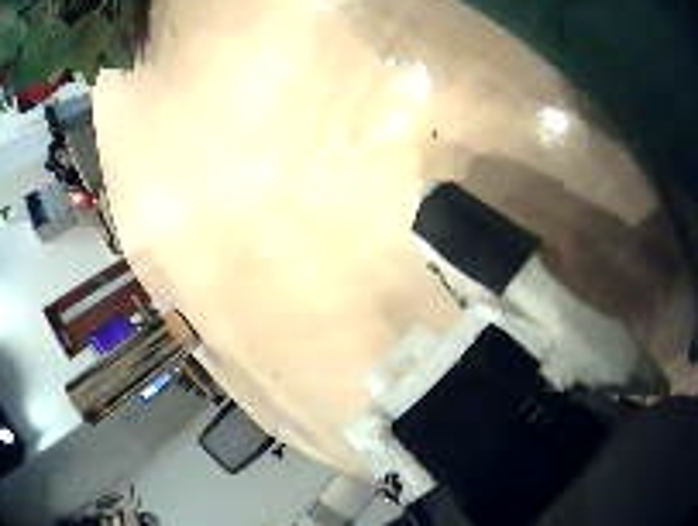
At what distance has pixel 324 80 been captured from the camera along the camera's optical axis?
3.19 inches

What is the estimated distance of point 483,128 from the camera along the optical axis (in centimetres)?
6.7

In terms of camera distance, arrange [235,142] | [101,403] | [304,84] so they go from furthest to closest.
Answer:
[101,403] > [235,142] > [304,84]

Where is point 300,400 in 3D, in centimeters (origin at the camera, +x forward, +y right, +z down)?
(28.7, -5.1, 16.2)

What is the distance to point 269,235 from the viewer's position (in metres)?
0.15

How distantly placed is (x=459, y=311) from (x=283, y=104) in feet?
0.38

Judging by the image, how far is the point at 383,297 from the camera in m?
0.13

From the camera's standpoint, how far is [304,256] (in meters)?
0.14

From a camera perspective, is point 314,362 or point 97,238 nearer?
point 314,362

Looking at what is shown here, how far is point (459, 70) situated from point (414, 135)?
0.03 m

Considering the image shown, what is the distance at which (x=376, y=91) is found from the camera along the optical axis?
0.07m

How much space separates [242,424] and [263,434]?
173 millimetres

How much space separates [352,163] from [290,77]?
0.04 meters

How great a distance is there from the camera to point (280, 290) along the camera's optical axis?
0.579ft

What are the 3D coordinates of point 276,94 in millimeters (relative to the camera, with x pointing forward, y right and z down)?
(94, -29, -72)

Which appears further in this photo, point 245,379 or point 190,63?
point 245,379

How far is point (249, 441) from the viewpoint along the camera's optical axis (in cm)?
168.4

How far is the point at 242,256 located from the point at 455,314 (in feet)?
0.48

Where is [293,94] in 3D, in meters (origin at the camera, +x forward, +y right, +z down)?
(0.090, -0.021, -0.068)

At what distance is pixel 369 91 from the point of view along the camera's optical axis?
76 mm

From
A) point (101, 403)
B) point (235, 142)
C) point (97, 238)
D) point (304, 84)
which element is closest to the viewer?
point (304, 84)

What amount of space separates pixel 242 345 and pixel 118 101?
32.8 cm

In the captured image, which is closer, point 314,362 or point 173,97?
point 173,97
